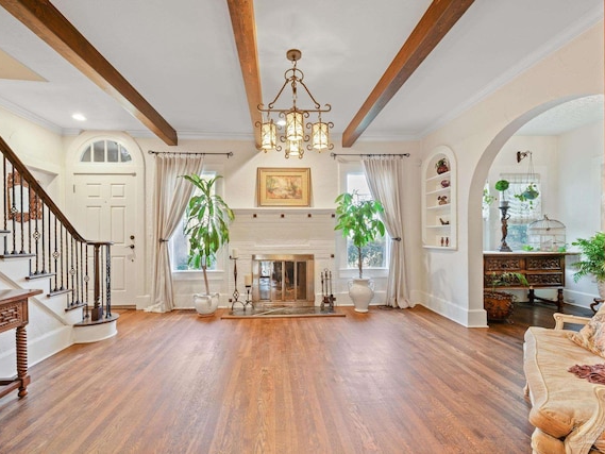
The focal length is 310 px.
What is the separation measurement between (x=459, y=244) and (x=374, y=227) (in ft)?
3.79

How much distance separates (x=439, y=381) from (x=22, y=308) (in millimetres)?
3234

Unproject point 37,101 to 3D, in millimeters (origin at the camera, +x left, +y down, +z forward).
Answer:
(3225, -1525, 3598)

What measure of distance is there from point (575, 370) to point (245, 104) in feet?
12.5

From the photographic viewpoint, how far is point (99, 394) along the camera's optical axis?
7.25 ft

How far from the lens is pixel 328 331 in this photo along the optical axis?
3703 mm

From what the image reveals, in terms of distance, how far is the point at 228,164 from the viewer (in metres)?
4.88

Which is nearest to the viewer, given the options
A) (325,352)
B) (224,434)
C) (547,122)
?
(224,434)

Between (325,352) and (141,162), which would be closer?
(325,352)

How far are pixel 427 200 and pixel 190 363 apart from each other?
411 cm

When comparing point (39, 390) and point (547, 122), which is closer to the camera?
point (39, 390)

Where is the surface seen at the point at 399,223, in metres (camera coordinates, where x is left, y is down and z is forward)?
(-1.54, -0.05, 4.96)

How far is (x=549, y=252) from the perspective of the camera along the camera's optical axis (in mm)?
4413

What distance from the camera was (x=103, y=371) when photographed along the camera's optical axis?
8.45ft

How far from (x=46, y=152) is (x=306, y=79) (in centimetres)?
393

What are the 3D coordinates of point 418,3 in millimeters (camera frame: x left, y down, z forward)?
(-814, -1577, 2194)

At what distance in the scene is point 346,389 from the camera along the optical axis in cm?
232

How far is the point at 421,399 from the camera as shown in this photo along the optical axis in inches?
87.1

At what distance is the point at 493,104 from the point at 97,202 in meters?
5.54

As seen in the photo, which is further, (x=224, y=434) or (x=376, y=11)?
(x=376, y=11)

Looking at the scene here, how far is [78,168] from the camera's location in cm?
459

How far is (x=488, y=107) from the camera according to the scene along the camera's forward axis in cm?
358

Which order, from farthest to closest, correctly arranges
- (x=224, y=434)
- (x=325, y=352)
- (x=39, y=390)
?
1. (x=325, y=352)
2. (x=39, y=390)
3. (x=224, y=434)
